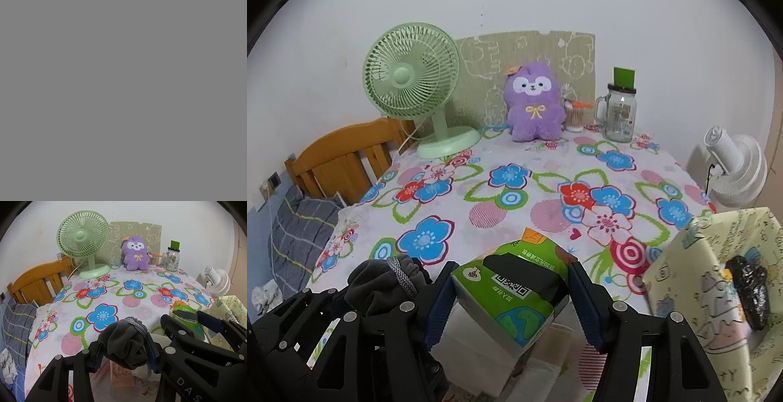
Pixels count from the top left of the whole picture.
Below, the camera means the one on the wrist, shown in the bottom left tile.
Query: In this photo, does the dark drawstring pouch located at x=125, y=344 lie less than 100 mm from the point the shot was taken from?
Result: Yes.
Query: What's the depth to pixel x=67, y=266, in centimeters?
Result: 47.2 cm.
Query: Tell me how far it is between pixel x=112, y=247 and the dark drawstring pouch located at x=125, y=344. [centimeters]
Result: 57.1 cm.
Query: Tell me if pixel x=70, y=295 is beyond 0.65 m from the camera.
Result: No.
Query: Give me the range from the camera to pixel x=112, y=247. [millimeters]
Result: 480 mm.
